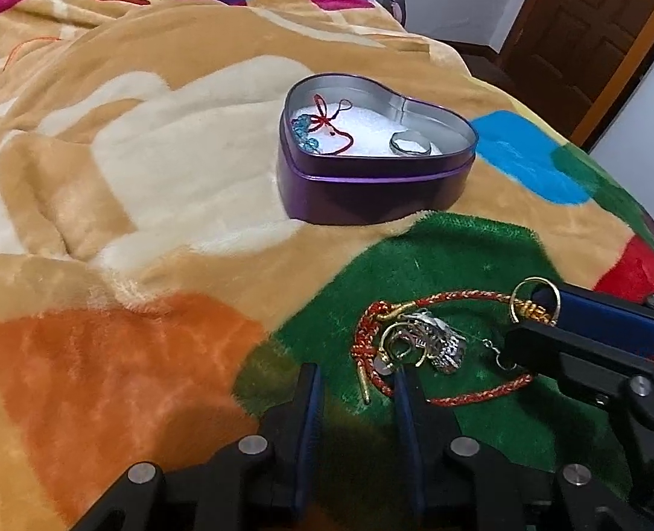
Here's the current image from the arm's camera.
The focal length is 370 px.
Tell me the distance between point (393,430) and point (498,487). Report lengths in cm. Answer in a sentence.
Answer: From point (393,430) to point (498,487) it is 5.4 cm.
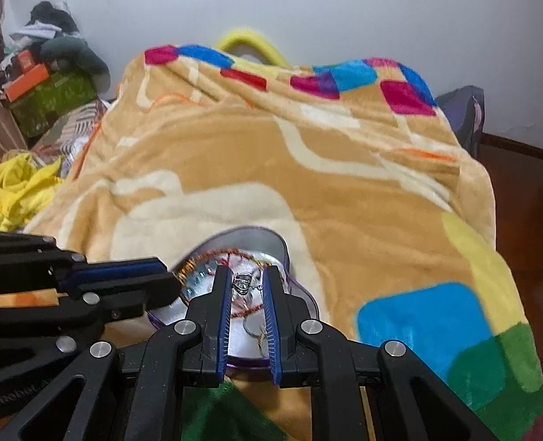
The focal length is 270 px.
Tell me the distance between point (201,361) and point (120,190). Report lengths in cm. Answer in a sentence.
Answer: From point (201,361) to point (120,190) it is 25.8 cm.
